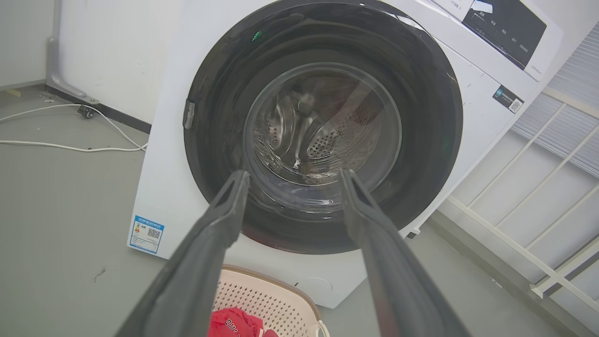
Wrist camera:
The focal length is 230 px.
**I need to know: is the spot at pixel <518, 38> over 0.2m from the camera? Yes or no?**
Yes

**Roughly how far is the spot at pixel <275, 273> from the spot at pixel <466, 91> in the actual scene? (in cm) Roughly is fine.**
About 60cm

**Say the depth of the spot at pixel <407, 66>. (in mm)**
About 357mm

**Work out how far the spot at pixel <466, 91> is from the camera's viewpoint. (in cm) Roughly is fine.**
About 41cm

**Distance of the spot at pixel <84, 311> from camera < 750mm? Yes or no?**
Yes

